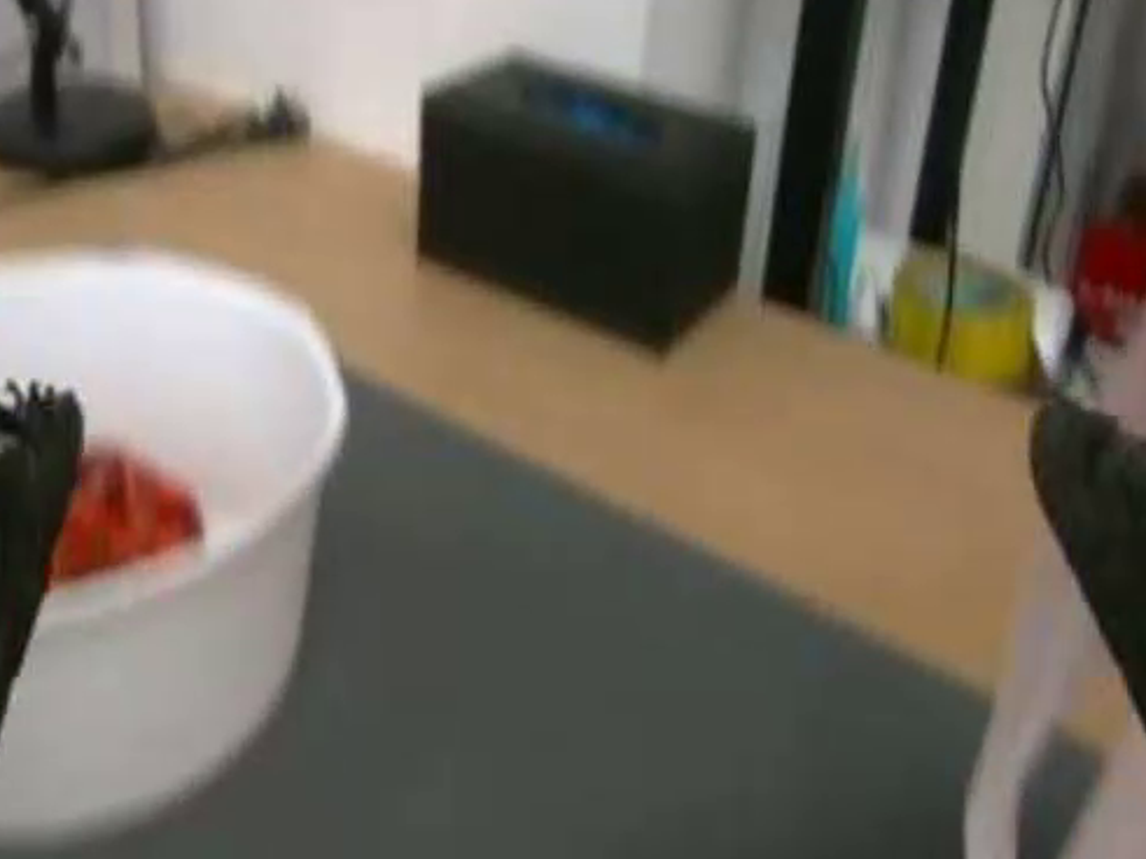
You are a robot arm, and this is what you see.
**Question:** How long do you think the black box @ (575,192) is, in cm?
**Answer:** It comes to about 22.2 cm.

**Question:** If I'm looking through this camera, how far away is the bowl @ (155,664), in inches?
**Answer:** That's 15.1 in.

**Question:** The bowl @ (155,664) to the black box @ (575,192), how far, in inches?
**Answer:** I get 16.9 in.

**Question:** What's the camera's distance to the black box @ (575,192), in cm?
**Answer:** About 73.1 cm from the camera.

